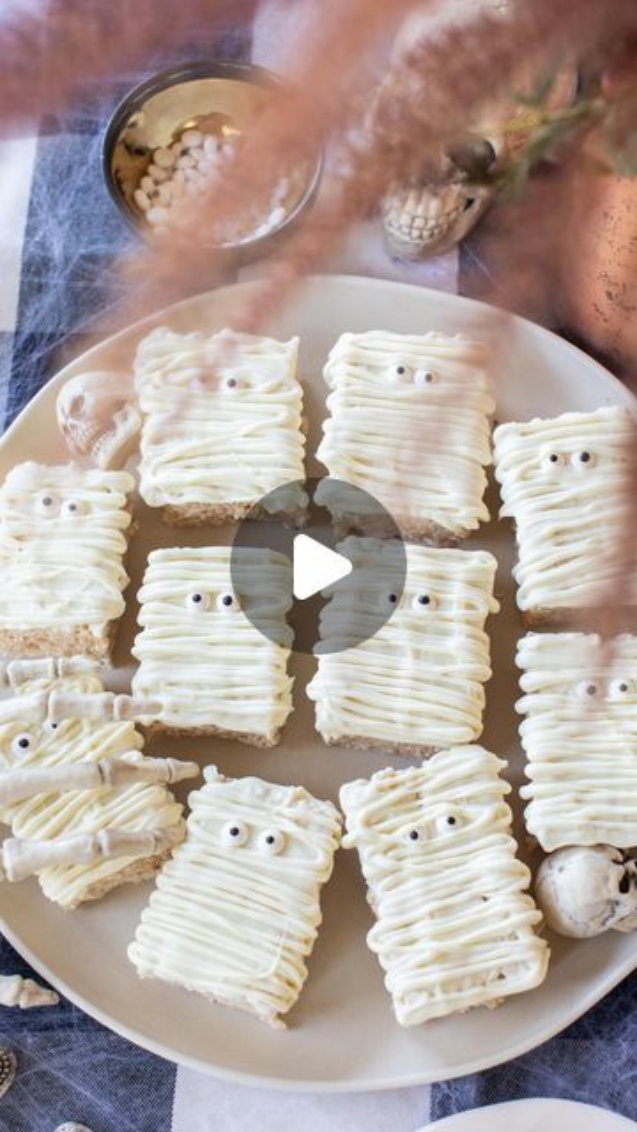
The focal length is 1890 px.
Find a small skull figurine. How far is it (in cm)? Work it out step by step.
Position in the image: (441, 200)
Opposite edges: (391, 252), (501, 138)
Apparent size = √((501 - 391)² + (252 - 138)²) = 158 px
Physical size ≈ 5.5 cm
Depth = focal length · physical size / apparent size = 1890 · 5.5 / 158 = 65.8 cm
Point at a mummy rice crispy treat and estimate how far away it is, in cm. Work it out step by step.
Position in the image: (446, 885)
Opposite edges: (418, 768), (468, 1009)
Apparent size = √((468 - 418)² + (1009 - 768)²) = 246 px
Physical size ≈ 7.8 cm
Depth = focal length · physical size / apparent size = 1890 · 7.8 / 246 = 59.9 cm
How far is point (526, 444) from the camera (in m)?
0.639
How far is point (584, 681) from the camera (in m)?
0.618
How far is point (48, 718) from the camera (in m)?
0.603
